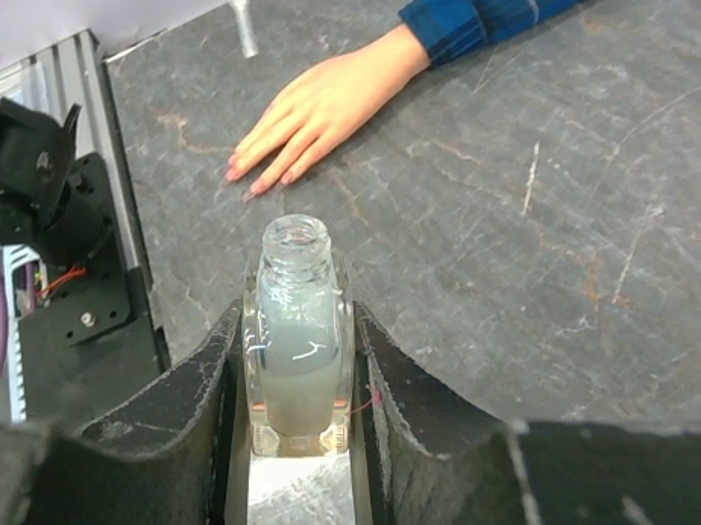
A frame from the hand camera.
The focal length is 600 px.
Q1. Please compare the spot at pixel (187, 295) and the spot at pixel (190, 518) and say which is nearer to the camera. Return JSON.
A1. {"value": "spot at pixel (190, 518)"}

Q2. How much distance separates the camera from the spot at pixel (66, 352), in cm? Return JSON.
A2. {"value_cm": 47.1}

Q3. Report the point-to-point distance between the spot at pixel (66, 352) and the spot at pixel (440, 172). I need it in cm. Return JSON.
A3. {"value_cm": 33.8}

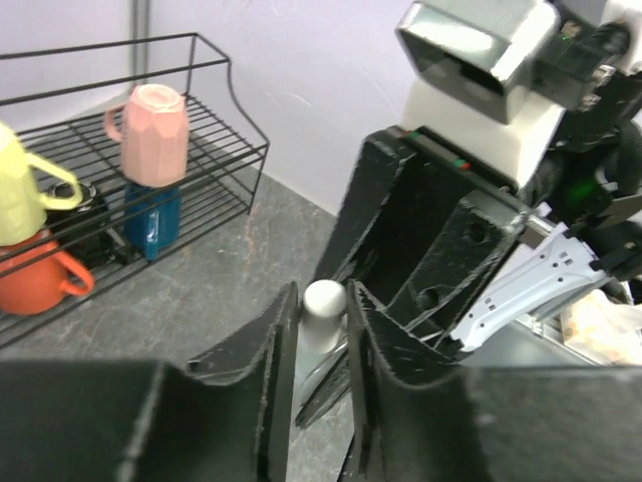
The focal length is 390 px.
Q4. Please compare the orange mug @ (30, 276) and the blue cup @ (153, 220) and say which is nearer to the camera. Return JSON.
A4. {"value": "orange mug"}

Q5. How much distance separates the camera from the spot at pixel (261, 67), in cm? Return JSON.
A5. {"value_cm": 75.4}

Q6. Report the point-to-point distance between the blue cup @ (153, 220) and the orange mug @ (30, 276). I need it in cm. Return JSON.
A6. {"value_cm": 16.0}

